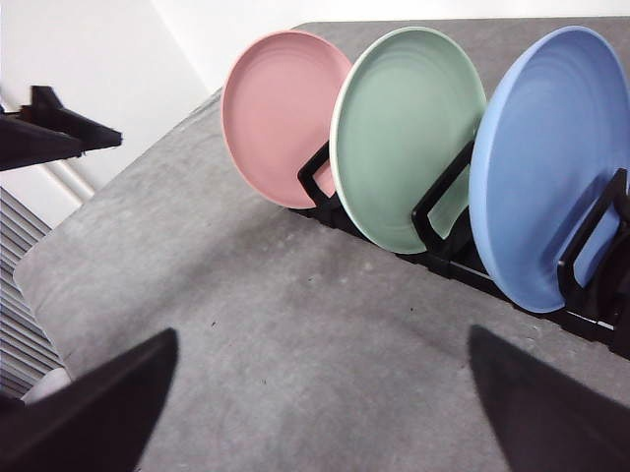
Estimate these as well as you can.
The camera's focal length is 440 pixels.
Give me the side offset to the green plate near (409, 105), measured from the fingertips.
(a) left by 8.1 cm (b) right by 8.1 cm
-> b
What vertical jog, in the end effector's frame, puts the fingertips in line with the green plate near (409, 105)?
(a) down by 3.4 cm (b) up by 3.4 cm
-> b
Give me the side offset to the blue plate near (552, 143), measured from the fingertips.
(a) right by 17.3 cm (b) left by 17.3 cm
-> a
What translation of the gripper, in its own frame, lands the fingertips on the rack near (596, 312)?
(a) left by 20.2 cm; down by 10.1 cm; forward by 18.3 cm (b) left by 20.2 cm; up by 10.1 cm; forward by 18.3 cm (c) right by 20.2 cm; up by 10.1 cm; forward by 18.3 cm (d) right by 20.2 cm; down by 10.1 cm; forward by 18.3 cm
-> d
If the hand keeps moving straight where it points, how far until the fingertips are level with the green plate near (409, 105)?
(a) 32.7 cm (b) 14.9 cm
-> a
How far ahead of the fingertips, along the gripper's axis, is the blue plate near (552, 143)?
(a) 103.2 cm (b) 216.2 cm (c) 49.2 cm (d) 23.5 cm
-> d
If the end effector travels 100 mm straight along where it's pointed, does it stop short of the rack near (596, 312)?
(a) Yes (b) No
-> a
